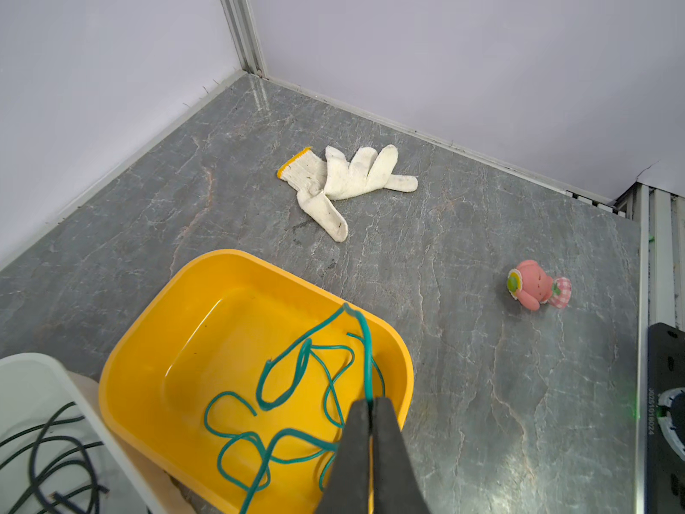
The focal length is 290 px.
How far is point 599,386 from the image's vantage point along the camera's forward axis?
284mm

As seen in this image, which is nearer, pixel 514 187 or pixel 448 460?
pixel 448 460

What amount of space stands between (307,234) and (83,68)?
0.359m

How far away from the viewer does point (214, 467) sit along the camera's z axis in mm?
245

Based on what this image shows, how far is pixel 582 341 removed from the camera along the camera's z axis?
1.002ft

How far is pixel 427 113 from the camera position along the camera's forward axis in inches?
19.34

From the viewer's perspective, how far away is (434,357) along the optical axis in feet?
1.009

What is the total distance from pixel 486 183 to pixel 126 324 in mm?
494

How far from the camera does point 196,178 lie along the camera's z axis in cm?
44.5

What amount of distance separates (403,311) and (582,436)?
20.4 cm

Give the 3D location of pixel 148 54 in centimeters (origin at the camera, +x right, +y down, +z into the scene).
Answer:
(-29.3, -28.8, 46.1)

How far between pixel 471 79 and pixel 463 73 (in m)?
0.013

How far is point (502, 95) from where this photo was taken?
1.356 ft

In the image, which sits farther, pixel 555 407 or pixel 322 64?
pixel 322 64

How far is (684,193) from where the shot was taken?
1.268 feet

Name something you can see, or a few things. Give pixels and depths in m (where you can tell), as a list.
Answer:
- pink toy [535,287]: 0.302 m
- teal-green cable [366,356]

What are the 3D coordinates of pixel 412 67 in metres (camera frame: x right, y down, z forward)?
(0.113, -0.282, 0.449)
